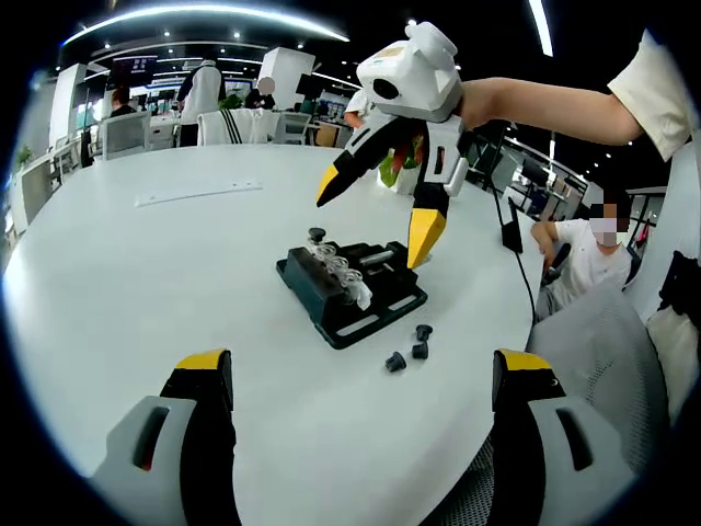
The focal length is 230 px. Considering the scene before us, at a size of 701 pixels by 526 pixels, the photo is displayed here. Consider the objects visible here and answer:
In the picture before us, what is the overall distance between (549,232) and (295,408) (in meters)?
1.065

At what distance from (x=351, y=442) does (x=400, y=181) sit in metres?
0.662

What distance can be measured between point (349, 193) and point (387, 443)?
0.556 metres

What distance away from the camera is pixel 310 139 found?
3.146 meters

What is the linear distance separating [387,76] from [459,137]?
0.240 ft

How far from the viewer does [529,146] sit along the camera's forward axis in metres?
3.583

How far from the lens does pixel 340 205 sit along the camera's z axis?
50.4 centimetres

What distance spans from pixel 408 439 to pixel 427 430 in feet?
0.069

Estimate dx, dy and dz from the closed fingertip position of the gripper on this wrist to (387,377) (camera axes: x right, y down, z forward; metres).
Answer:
(0.023, 0.053, 0.073)

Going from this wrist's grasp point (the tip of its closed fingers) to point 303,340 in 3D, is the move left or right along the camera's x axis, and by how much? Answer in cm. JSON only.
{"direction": "left", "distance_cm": 5.4}

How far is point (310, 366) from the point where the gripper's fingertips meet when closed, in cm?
8.7

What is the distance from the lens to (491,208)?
3.258 feet

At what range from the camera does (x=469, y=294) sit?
13.29 inches

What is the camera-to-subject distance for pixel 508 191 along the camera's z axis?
322.5 centimetres

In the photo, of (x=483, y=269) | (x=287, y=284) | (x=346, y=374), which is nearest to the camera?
(x=346, y=374)

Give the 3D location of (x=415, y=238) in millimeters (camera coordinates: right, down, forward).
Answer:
(40, -12, 159)

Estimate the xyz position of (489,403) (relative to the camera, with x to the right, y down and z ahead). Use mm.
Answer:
(136, 155, 175)

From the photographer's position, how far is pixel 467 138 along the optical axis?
164 mm

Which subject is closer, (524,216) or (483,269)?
(483,269)

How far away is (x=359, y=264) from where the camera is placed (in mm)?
263

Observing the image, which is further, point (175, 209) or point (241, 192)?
point (241, 192)

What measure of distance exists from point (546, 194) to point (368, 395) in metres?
4.352

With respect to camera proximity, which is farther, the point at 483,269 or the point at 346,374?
the point at 483,269

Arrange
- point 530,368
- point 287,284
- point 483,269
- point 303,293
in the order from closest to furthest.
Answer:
point 530,368
point 303,293
point 287,284
point 483,269

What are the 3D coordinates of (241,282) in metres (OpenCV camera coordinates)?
(-0.133, 0.031, 0.238)

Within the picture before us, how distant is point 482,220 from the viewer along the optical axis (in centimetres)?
74.6

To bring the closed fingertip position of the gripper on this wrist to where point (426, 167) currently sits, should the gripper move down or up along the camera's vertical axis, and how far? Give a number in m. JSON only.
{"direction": "up", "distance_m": 0.128}
